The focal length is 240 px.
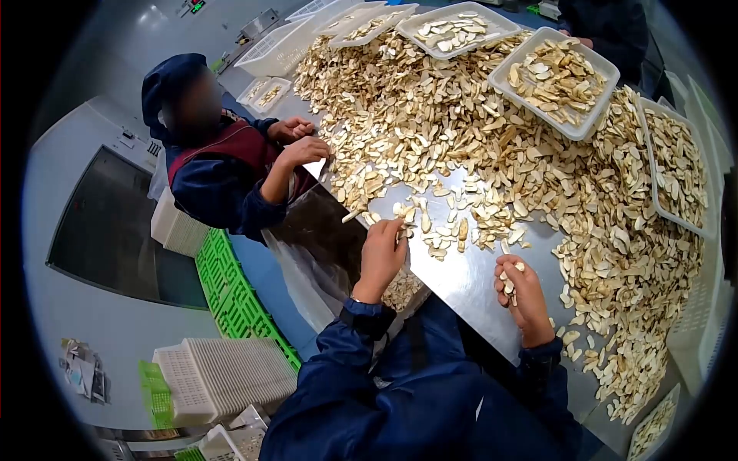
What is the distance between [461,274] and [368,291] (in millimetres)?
179

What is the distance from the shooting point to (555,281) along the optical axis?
0.354 m

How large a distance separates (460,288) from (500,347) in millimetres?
145

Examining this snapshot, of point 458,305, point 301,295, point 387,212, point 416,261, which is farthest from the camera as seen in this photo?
point 301,295

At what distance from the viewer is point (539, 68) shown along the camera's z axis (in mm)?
294

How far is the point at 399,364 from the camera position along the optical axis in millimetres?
399

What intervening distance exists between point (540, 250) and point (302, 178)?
0.716 m

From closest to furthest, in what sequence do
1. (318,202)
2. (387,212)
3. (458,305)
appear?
(458,305)
(387,212)
(318,202)

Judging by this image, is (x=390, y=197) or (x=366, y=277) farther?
(x=390, y=197)

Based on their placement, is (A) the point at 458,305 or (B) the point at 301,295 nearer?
(A) the point at 458,305

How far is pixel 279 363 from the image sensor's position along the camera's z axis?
1.149 meters

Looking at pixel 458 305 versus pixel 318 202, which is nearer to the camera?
pixel 458 305

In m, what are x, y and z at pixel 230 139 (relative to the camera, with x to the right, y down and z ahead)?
(-0.441, -0.259, 0.549)

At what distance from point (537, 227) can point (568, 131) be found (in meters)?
0.205

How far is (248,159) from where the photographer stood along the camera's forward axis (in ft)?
1.998

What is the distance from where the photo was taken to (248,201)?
1.823 ft

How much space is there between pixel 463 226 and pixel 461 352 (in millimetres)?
265

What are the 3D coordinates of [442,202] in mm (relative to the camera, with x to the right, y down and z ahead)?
(127, -54, 482)

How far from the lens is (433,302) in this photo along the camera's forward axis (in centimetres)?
53.5

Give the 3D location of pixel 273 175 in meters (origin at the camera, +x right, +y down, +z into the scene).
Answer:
(-0.282, -0.138, 0.558)

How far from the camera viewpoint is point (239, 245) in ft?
6.177

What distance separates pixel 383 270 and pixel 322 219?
515mm

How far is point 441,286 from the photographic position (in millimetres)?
431
